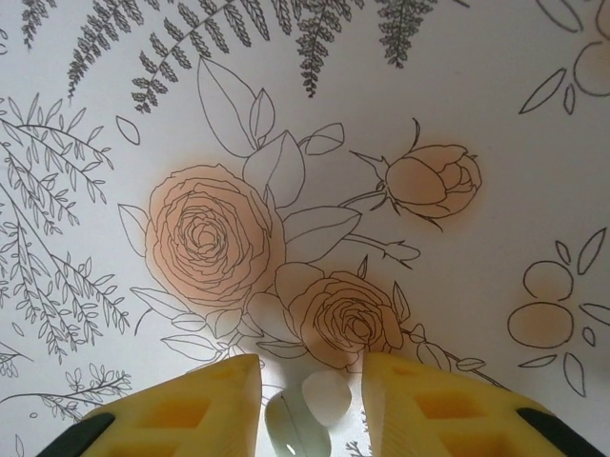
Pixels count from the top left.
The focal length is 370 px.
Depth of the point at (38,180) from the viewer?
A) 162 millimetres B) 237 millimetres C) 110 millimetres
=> C) 110 millimetres
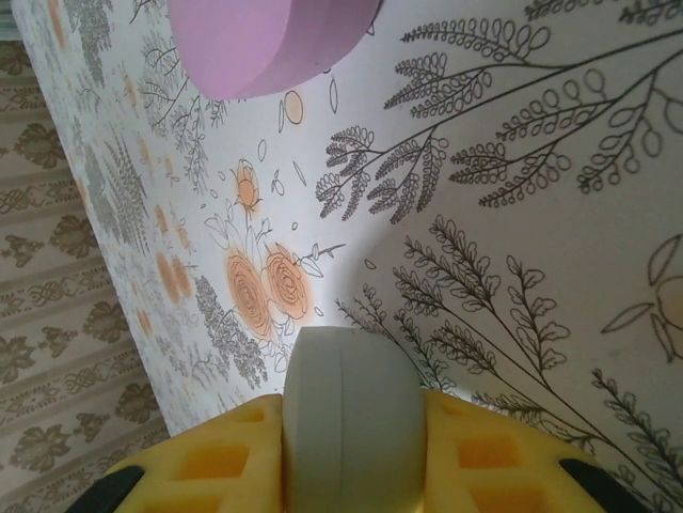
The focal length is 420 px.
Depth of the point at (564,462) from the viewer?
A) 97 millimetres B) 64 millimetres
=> B) 64 millimetres
